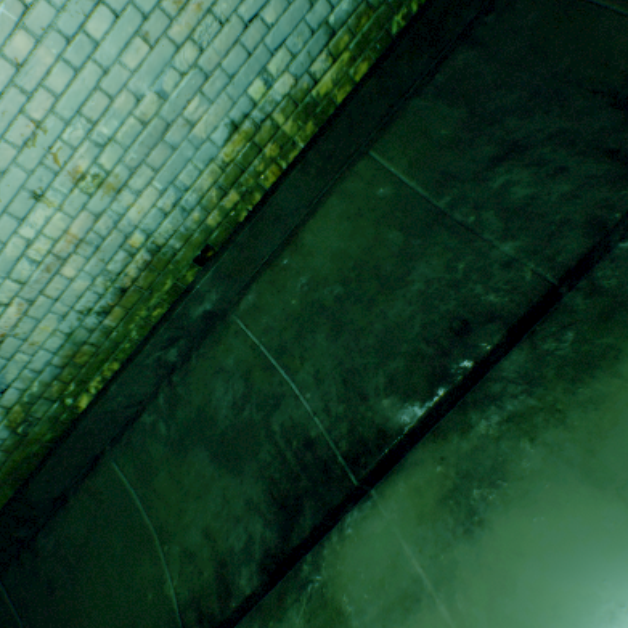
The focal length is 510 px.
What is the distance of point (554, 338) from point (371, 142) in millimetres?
1527

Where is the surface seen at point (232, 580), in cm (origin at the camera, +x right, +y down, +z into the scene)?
(-41, 135, 258)

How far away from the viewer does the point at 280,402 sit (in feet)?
9.44

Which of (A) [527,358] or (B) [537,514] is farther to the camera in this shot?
(A) [527,358]

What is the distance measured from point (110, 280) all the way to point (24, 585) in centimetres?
221

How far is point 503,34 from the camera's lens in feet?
9.10

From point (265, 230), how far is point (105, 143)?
0.96 m

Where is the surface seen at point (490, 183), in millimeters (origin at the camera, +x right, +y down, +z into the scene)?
(894, -657, 2610)

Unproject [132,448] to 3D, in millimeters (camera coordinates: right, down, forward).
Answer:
(-1158, 863, 3267)

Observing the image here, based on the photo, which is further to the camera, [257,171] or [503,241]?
[257,171]

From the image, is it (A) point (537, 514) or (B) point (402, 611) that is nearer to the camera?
(A) point (537, 514)

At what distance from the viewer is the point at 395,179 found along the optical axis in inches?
113

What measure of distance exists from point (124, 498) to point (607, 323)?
2.88 meters

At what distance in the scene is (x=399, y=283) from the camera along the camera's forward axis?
2.71m

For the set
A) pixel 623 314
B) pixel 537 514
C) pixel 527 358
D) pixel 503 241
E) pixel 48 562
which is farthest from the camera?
pixel 48 562

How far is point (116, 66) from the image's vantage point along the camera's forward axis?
2.46 m

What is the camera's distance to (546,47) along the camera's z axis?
2667 mm

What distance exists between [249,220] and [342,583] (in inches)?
77.8

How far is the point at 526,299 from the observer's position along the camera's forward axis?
223 cm

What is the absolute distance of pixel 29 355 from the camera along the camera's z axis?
9.88 feet

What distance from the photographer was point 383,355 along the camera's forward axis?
8.52 feet

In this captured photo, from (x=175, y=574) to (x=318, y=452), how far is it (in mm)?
1126

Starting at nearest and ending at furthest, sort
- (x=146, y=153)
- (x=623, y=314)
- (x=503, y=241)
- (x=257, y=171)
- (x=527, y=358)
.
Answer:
(x=623, y=314) < (x=527, y=358) < (x=503, y=241) < (x=146, y=153) < (x=257, y=171)
